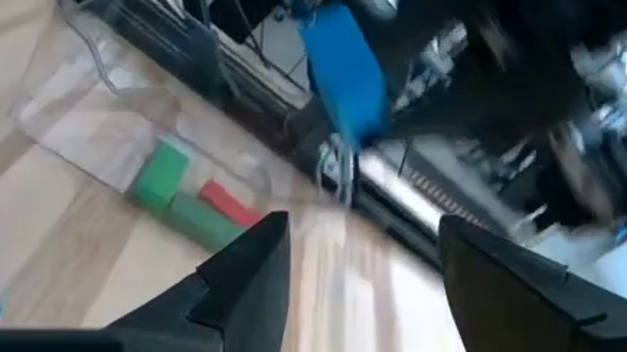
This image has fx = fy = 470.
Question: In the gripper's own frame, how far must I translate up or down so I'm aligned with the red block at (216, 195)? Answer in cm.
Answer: down by 12.7

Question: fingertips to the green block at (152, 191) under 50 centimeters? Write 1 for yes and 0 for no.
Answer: 1

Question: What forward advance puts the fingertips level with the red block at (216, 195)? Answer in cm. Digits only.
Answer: 28.0

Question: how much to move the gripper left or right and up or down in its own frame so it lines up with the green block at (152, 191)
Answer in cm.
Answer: left by 14.8, down by 10.1

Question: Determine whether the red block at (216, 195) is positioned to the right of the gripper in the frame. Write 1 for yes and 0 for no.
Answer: 0

